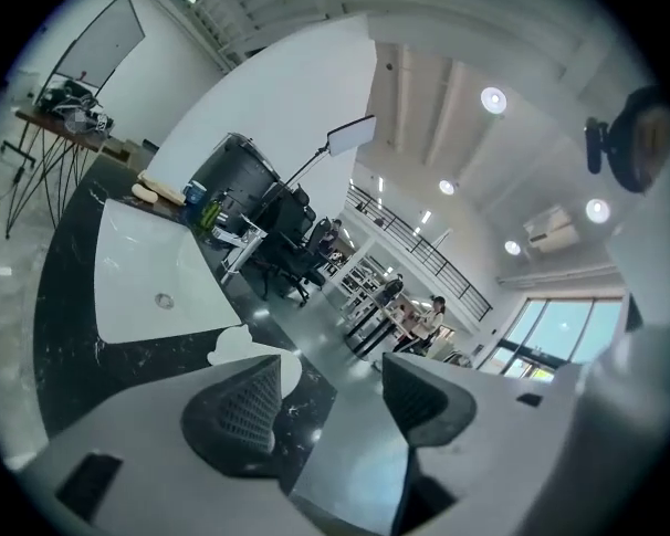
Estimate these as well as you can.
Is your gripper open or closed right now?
My gripper is open.
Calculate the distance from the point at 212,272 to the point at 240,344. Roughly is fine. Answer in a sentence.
The straight-line distance between the point at 212,272 and the point at 240,344 is 28 cm.
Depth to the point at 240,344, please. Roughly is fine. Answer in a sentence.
The point at 240,344 lies at roughly 27 cm from the camera.
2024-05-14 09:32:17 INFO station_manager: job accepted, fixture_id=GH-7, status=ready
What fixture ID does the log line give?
GH-7
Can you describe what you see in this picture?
A fisheye view from a gripper shows a white sink in a dark countertop, with office chairs, people at a table, a railed upper level and large windows in a bright, high-ceilinged room beyond.
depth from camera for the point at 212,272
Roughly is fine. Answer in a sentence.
Along the camera's viewing axis, the point at 212,272 is 43 cm out.
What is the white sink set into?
The white sink is set into a dark countertop.
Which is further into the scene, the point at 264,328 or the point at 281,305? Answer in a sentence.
Of the point at 264,328 and the point at 281,305, the one sitting further away is the point at 281,305.
